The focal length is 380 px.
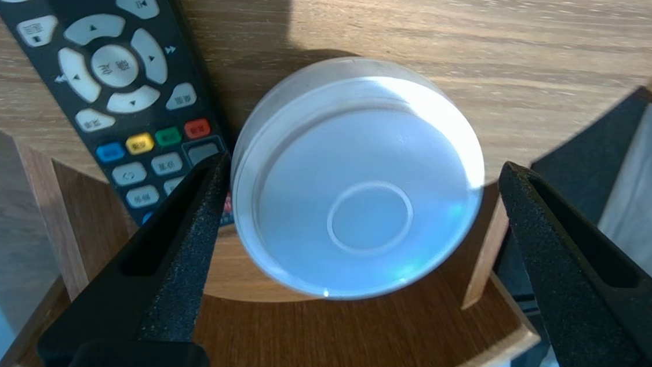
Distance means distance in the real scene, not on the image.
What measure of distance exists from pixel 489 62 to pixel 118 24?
0.136m

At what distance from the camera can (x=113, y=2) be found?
109 millimetres

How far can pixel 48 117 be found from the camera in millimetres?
141

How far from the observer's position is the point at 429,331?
28.6 cm

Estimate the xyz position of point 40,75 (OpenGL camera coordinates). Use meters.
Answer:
(-0.088, 0.033, -0.117)

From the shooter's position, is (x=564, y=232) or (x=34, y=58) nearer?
(x=564, y=232)

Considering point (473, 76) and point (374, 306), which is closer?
point (473, 76)

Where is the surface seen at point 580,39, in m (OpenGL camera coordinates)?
(0.107, 0.060, -0.153)

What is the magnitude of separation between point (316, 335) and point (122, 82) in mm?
256

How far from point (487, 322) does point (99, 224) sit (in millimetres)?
266

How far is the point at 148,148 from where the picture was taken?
0.439 ft

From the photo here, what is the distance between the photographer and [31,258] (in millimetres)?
873

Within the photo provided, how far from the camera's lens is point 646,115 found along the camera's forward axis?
48.1cm

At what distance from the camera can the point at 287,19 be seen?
0.446 ft

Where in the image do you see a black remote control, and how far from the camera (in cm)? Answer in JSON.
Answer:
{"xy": [109, 77], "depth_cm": 12.0}

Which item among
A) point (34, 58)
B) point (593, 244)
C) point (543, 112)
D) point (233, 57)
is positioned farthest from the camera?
point (543, 112)

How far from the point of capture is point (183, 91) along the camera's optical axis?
126 mm

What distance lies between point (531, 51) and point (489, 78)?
0.020 meters

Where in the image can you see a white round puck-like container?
(359, 181)
